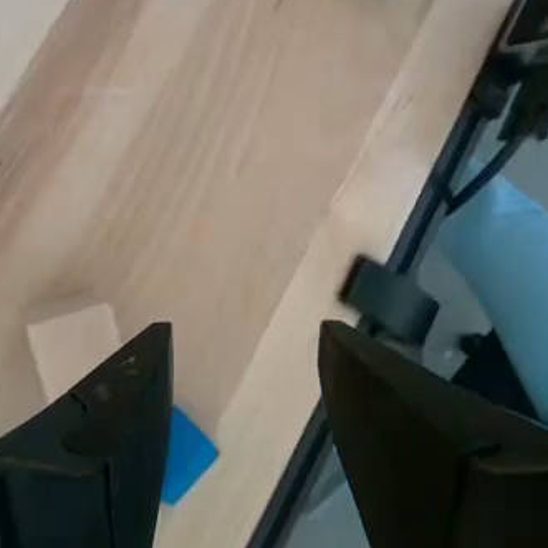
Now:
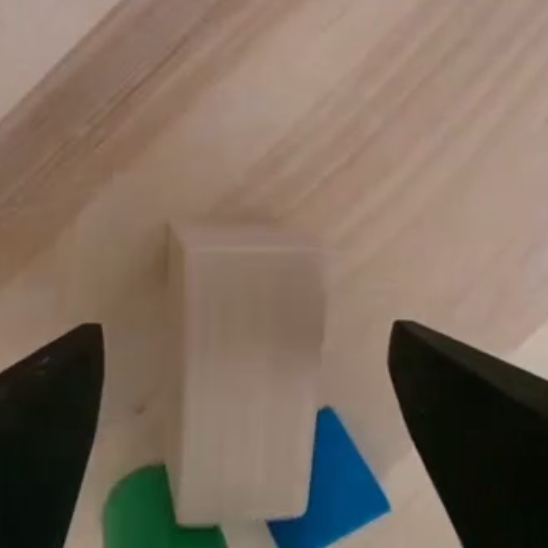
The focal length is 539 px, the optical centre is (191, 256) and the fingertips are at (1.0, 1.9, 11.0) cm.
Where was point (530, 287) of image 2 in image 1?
[265, 277]
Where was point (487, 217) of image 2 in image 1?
[221, 244]
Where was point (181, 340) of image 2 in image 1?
[39, 386]
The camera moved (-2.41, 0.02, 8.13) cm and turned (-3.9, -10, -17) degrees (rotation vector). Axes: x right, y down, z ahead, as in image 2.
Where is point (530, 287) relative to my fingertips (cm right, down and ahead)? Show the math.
Same point in image 1: (265, 277)
Lens distortion: small
Without the rotation = (265, 277) rotated by (3.9, 10, 17) degrees = (358, 277)
Parallax in x = 358 - 530 = -172 px
Pixels from centre = 358 - 191 = 167 px
Depth = (focal length · move right - pixels from centre · move ahead) / parallax = (539 · (-2.41) - 167 · 8.13) / (-172) = (-1298.99 - 1357.71) / (-172) = -2656.7 / (-172) = 15.4 cm
Right of the camera ≈ 9.8 cm
Down from the camera ≈ 0.9 cm
From the fingertips = (right, down, depth) - fingertips = (9.8, 0.9, 15.4) - (1.0, 1.9, 11.0) = (8.8, -1.0, 4.4) cm
Between the fingers? no
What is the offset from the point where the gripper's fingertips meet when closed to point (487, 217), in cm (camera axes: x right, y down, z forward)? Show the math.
Same point in image 1: (221, 244)
Lens distortion: small
Without the rotation = (221, 244) rotated by (3.9, 10, 17) degrees = (324, 231)
Parallax in x = 324 - 487 = -163 px
Pixels from centre = 324 - 191 = 133 px
Depth = (focal length · move right - pixels from centre · move ahead) / parallax = (539 · (-2.41) - 133 · 8.13) / (-163) = (-1298.99 - 1081.29) / (-163) = -2380.28 / (-163) = 14.6 cm
Right of the camera = (x - centre x) · depth / focal length = (487 - 191) · 14.6 / 539 = 8.0 cm
Down from the camera = (y - centre y) · depth / focal length = (217 - 256) · 14.6 / 539 = -1.1 cm
From the fingertips = (right, down, depth) - fingertips = (8.0, -1.1, 14.6) - (1.0, 1.9, 11.0) = (7.0, -3.0, 3.6) cm
Between the fingers? no
